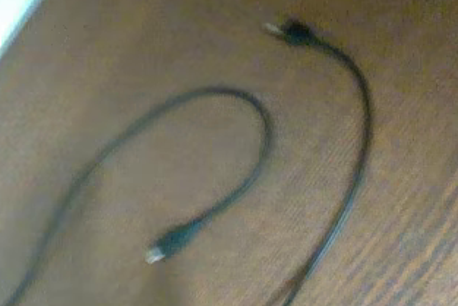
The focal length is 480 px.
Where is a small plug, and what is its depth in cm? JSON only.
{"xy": [176, 239], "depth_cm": 31.5}
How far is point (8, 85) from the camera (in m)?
0.454
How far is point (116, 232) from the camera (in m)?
0.340
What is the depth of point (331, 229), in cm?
26.9
